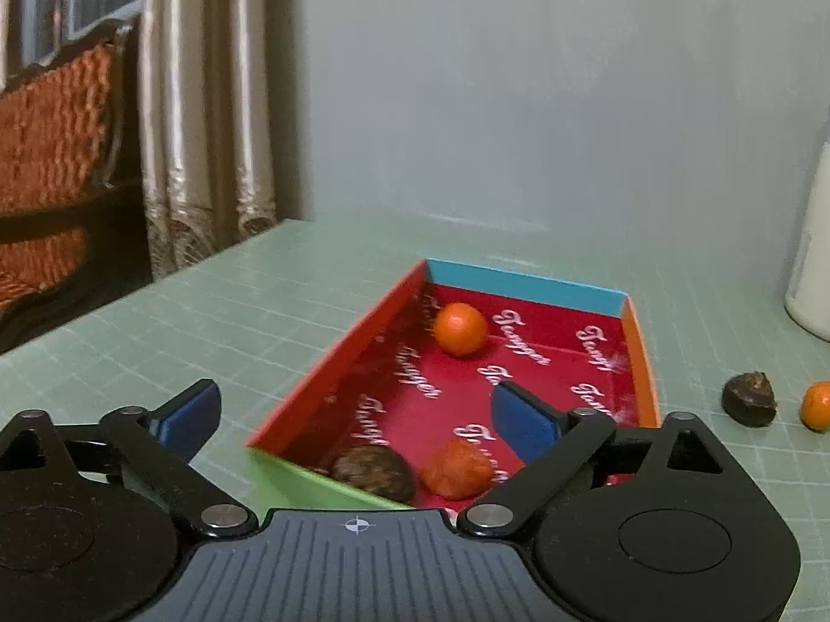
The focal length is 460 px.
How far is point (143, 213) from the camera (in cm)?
71.5
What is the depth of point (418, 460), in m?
0.23
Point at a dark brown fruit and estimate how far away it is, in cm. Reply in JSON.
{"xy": [373, 470], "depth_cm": 19.0}
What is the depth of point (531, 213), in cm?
55.6
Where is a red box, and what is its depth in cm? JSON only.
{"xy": [638, 343], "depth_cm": 23.4}
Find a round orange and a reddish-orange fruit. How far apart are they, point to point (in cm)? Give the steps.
Round orange: pixel (459, 329), depth: about 30.9 cm
Reddish-orange fruit: pixel (458, 470), depth: about 19.9 cm
Offset across the image: about 6.0 cm
Depth offset = 30.9 - 19.9 = 11.0 cm
Straight-line distance = sqrt(offset across the image^2 + depth offset^2) = sqrt(6.0^2 + 11.0^2) = 12.5 cm
